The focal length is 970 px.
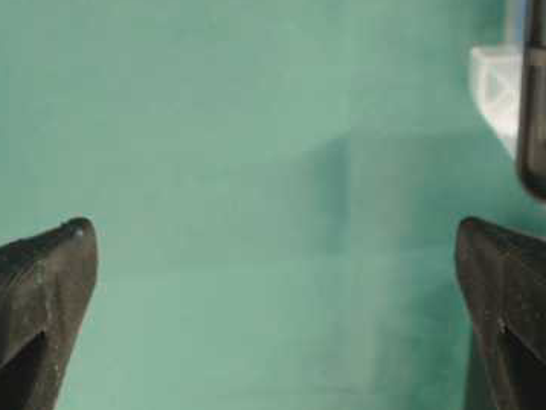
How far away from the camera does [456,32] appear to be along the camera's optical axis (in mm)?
381

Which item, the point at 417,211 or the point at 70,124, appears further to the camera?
the point at 417,211

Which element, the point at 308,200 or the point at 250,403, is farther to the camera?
the point at 250,403

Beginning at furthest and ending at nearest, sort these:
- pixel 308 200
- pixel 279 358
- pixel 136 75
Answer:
pixel 279 358 → pixel 308 200 → pixel 136 75

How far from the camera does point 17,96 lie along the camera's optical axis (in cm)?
37.5

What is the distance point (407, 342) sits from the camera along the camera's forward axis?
17.54 inches

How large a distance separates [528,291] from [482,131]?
0.28 metres

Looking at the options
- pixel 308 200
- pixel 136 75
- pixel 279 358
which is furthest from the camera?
pixel 279 358

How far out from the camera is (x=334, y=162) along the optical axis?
0.40m

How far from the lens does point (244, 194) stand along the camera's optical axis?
0.40 meters

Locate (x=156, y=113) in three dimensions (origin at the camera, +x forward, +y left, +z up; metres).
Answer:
(0.384, 0.046, 0.036)

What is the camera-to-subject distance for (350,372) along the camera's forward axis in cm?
45.0

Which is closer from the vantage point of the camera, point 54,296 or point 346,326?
point 54,296

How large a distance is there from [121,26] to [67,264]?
23.1 centimetres

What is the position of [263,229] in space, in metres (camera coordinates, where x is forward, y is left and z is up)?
(0.412, 0.004, -0.010)

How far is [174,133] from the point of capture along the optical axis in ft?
1.27

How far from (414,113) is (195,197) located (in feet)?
0.31

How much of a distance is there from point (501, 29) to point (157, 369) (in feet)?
0.69

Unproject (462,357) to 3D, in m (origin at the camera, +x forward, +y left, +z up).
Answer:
(0.453, -0.088, -0.071)

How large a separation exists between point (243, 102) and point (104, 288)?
0.10 meters

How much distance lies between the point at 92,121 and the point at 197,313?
3.93 inches

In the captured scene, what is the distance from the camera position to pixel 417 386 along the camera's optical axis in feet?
1.50

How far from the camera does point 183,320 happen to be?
0.43 meters
